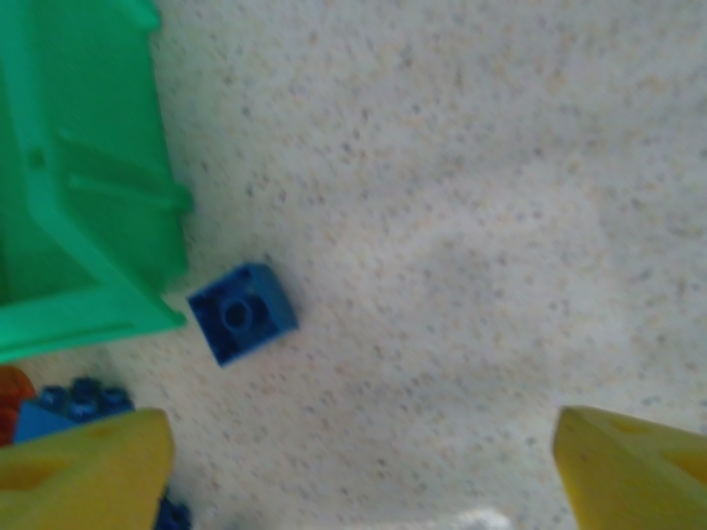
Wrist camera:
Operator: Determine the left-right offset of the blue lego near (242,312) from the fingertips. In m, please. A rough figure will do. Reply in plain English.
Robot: That's 0.05 meters left.
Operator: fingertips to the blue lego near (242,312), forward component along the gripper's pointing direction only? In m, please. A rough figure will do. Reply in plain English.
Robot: That'd be 0.08 meters.
